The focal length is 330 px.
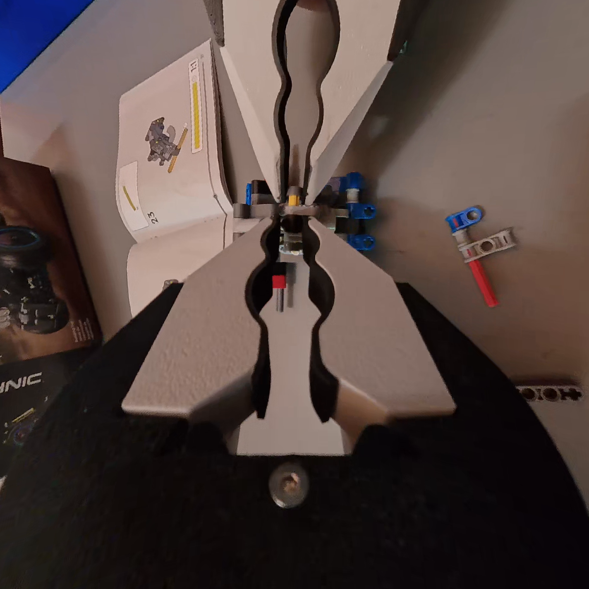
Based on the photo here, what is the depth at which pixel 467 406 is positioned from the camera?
6.8 centimetres

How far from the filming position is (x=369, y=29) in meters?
0.105

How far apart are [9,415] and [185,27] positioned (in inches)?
12.05

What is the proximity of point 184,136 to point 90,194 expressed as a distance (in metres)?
0.131

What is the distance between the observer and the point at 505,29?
0.148 metres

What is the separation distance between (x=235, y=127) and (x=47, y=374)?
230mm

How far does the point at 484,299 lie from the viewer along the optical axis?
166 millimetres

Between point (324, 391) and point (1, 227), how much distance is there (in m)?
0.318

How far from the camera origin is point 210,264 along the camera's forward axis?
10.4cm

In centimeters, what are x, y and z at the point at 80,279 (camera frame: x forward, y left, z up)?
(30.4, 19.6, 1.6)

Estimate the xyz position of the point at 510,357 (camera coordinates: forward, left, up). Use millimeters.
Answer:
(164, -103, -28)

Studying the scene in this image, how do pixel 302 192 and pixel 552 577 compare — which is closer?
pixel 552 577

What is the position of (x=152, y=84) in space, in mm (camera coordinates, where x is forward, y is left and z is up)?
(254, 117, 174)

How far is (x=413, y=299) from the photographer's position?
0.093m

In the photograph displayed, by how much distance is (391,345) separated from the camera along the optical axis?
8.0 cm

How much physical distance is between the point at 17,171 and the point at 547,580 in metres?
0.405

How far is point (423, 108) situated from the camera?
0.168 metres

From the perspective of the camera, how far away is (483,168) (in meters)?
0.159

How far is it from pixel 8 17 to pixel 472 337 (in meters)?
0.459

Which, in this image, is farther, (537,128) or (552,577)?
(537,128)
